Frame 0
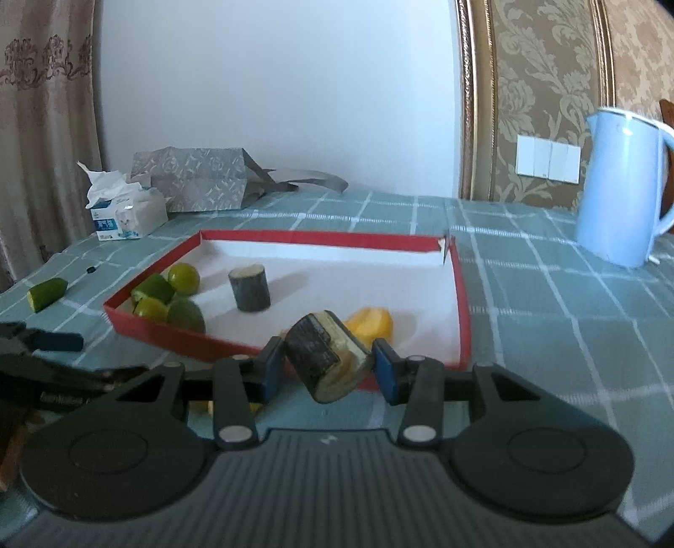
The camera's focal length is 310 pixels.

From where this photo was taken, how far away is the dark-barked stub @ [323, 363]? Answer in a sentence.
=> From the viewpoint of this photo, the dark-barked stub @ [323, 363] is 12.3 centimeters away.
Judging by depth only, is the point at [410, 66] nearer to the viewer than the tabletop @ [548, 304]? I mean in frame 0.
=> no
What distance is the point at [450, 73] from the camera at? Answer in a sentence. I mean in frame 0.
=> The point at [450, 73] appears at a camera distance of 62.0 centimeters.
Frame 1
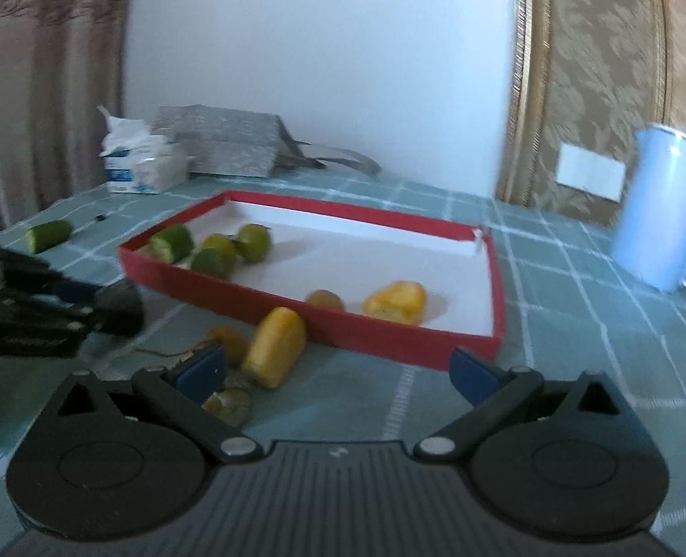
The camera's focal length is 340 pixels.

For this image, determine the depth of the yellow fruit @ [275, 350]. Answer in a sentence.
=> In this image, the depth of the yellow fruit @ [275, 350] is roughly 19.2 centimeters.
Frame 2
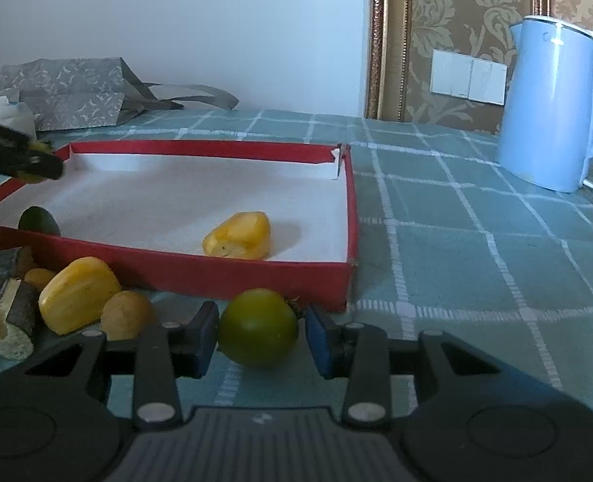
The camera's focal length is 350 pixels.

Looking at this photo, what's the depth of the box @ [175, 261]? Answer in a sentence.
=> Measured from the camera, the box @ [175, 261] is 19.0 centimeters away.
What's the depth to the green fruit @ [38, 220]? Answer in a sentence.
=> The estimated depth of the green fruit @ [38, 220] from the camera is 21.5 centimeters.
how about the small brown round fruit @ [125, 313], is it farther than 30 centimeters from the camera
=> no
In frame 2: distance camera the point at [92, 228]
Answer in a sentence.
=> The point at [92, 228] sits 26.4 centimeters from the camera.
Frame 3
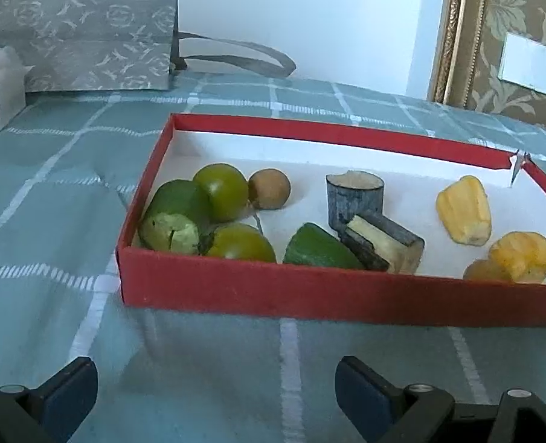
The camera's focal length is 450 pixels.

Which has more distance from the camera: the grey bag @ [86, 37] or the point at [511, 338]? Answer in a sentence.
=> Between the point at [511, 338] and the grey bag @ [86, 37], the greater distance from the camera belongs to the grey bag @ [86, 37].
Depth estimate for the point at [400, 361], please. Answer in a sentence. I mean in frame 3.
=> The point at [400, 361] sits 19.8 centimeters from the camera.
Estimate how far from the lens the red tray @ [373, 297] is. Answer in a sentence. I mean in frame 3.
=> Along the camera's viewing axis, the red tray @ [373, 297] is 20.3 centimeters out.
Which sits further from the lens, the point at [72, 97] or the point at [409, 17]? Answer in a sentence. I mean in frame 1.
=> From the camera's viewpoint, the farther of the point at [409, 17] and the point at [72, 97] is the point at [72, 97].
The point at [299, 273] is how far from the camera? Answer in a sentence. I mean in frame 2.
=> The point at [299, 273] has a depth from the camera of 19.1 centimeters.
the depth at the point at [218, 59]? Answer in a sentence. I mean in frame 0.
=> The distance from the camera to the point at [218, 59] is 73.6 centimeters.
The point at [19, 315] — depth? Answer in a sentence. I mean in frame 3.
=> The range from the camera to the point at [19, 315] is 18.6 centimeters.
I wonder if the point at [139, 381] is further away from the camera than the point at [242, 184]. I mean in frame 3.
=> no
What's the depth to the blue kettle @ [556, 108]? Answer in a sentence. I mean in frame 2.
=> The photo places the blue kettle @ [556, 108] at a depth of 36.9 centimeters.
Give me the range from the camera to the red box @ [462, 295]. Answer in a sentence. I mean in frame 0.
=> Measured from the camera, the red box @ [462, 295] is 23.9 centimeters away.
